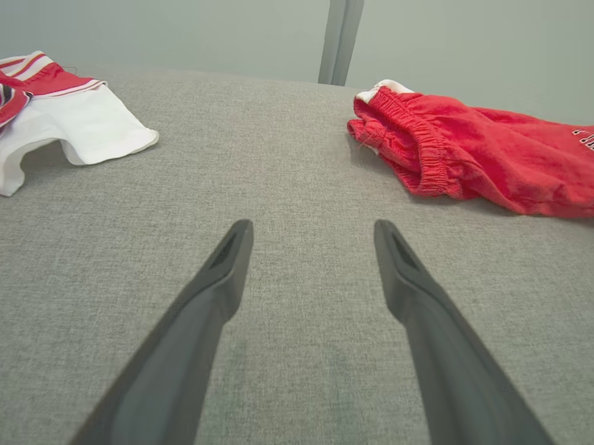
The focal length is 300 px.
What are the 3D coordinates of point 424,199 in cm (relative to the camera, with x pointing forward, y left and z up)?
(23.0, -9.8, 1.7)

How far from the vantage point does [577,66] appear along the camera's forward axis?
0.722 m

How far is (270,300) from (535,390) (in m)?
0.146

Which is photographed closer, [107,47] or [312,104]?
[312,104]

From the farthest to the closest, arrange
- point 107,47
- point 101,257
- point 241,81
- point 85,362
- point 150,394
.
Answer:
point 107,47, point 241,81, point 101,257, point 85,362, point 150,394

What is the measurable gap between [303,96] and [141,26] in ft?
1.608

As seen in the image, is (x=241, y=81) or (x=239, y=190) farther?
(x=241, y=81)

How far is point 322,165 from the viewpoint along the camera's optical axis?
0.244 m

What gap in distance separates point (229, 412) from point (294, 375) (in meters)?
0.032

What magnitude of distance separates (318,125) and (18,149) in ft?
0.747

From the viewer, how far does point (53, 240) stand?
17.1 cm

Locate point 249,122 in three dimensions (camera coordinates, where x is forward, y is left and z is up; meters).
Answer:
(0.280, 0.044, 0.093)

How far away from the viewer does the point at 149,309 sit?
15.4cm

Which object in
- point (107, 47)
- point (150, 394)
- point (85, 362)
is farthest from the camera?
point (107, 47)

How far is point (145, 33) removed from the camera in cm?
61.5

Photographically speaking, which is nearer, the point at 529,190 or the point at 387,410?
the point at 387,410

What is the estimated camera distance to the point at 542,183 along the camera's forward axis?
21.3 cm

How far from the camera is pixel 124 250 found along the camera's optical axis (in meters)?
0.173

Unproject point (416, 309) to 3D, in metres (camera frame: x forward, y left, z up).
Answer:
(0.074, -0.029, -0.021)

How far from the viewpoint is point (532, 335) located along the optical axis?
0.551 ft

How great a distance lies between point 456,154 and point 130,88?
31.6 centimetres

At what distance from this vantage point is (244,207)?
20.3 cm

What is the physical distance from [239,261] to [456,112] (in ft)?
0.751
